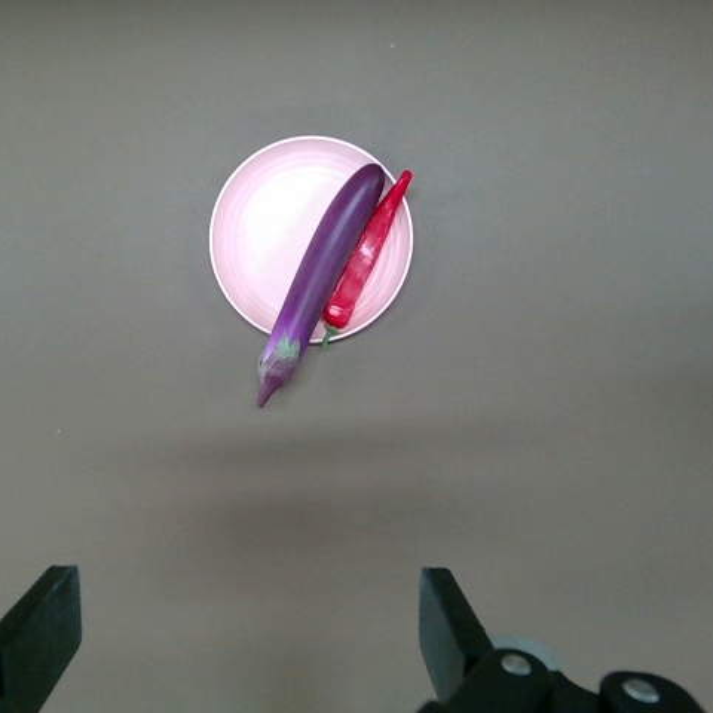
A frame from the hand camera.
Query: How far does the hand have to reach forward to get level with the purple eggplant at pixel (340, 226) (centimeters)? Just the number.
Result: 37.0
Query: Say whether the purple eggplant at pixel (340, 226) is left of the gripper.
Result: no
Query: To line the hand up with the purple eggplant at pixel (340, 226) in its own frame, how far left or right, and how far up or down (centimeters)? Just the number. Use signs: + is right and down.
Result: (5.7, -15.3)
